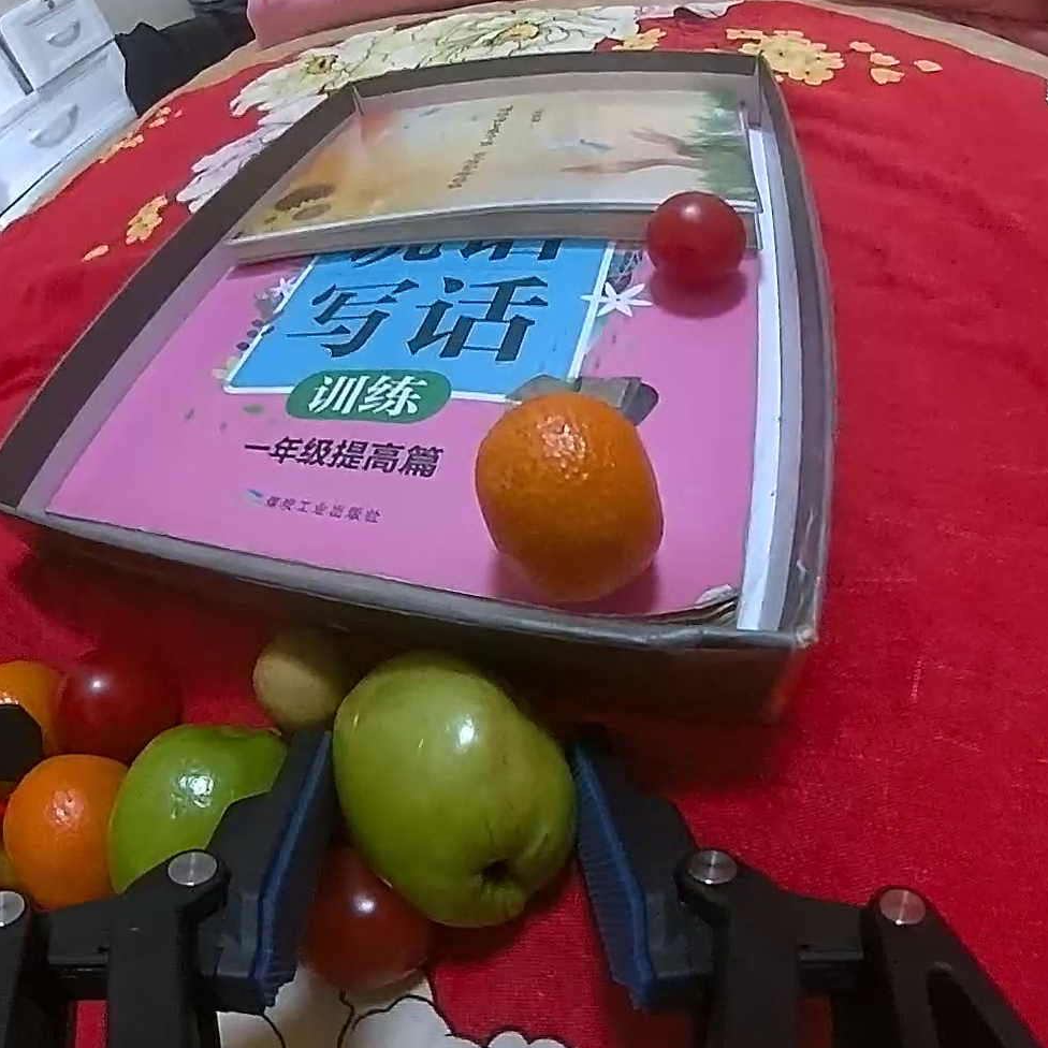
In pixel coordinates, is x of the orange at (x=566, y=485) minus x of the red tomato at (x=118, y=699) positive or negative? positive
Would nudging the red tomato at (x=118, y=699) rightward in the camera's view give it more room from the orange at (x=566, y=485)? no
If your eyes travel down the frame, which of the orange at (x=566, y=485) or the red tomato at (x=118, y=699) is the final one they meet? the red tomato
